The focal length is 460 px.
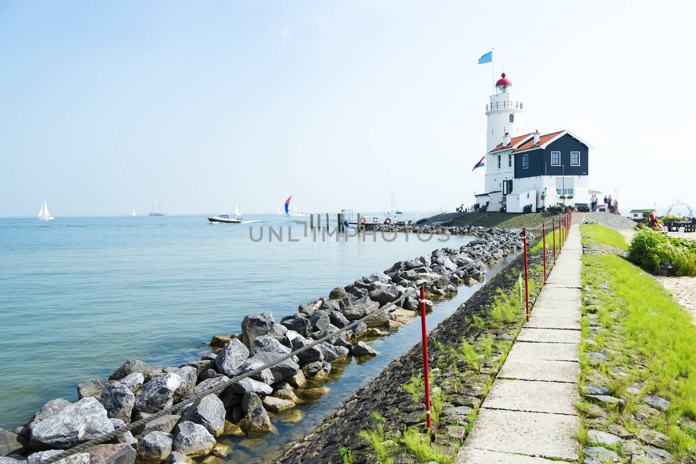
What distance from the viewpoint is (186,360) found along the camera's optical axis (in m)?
10.7

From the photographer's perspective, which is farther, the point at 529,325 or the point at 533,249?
the point at 533,249

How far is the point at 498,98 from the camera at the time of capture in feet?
183

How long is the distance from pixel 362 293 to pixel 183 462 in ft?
35.0

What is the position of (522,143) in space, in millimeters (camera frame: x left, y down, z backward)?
(-19236, -9750, -51031)

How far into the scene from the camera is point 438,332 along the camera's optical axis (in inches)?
407

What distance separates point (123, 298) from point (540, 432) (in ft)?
59.2

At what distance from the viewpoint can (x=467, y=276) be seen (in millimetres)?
20047

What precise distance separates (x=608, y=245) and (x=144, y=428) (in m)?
19.5

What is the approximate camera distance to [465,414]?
474 centimetres

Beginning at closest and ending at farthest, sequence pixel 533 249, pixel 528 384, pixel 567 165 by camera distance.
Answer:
1. pixel 528 384
2. pixel 533 249
3. pixel 567 165

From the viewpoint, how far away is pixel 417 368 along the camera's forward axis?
710 cm

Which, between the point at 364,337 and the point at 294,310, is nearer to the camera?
the point at 364,337

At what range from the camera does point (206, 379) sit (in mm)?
8203

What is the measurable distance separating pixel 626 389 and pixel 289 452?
4.14m

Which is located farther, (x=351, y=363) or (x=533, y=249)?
(x=533, y=249)

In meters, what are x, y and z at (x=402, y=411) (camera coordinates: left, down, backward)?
(-0.62, 2.02, -5.21)

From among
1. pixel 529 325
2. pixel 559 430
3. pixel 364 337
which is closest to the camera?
pixel 559 430

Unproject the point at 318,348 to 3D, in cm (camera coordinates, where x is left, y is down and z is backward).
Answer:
(60, 237, -941)

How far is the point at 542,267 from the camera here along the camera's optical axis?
46.5 feet

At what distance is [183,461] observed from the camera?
594 centimetres

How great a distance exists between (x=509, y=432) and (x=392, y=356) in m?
5.98

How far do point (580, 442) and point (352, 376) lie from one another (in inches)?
211
